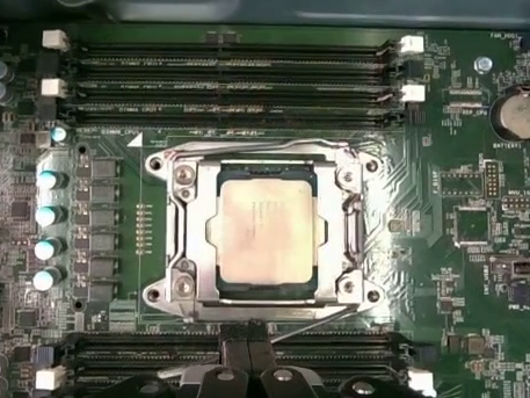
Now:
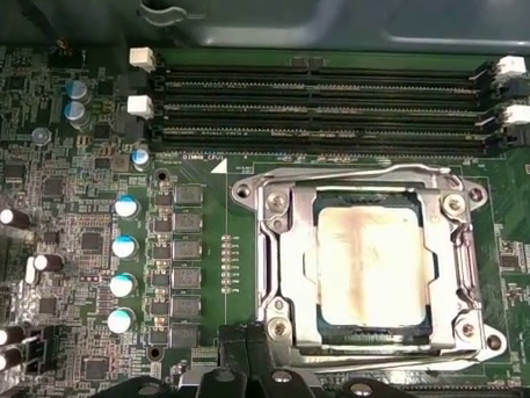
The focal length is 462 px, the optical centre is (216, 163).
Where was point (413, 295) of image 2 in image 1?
[303, 257]
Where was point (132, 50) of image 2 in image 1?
[45, 33]
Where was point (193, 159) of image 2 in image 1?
[110, 134]
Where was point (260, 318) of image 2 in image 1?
[168, 277]
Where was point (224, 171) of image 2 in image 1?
[139, 144]
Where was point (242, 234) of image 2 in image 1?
[155, 203]
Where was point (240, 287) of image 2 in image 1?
[152, 249]
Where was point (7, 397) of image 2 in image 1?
out of view
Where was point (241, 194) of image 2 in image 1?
[154, 166]
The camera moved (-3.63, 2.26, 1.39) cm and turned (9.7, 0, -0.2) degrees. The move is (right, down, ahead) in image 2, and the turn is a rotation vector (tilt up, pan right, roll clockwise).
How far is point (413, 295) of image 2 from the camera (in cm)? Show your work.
In image 1: (303, 257)
Lens distortion: small
Corrected for the turn = (303, 257) rotated by (-9.7, 0, 0.2) degrees = (307, 343)
Parallax in x = 307 − 413 = -106 px
Pixels from centre = 307 − 216 = 91 px
Depth = (focal length × move right − pixels from centre × move ahead) ÷ parallax = (462 × (-3.63) − 91 × 1.39) ÷ (-106) = (-1677.06 − 126.49) ÷ (-106) = -1803.55 ÷ (-106) = 17.0 cm
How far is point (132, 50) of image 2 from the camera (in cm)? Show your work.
In image 1: (45, 33)
Lens distortion: small
Corrected for the turn = (45, 33) rotated by (-9.7, 0, 0.2) degrees = (51, 114)
Parallax in x = 51 − 132 = -81 px
Pixels from centre = 51 − 216 = -165 px
Depth = (focal length × move right − pixels from centre × move ahead) ÷ parallax = (462 × (-3.63) − (-165) × 1.39) ÷ (-81) = (-1677.06 − (-229.35)) ÷ (-81) = -1447.71 ÷ (-81) = 17.9 cm
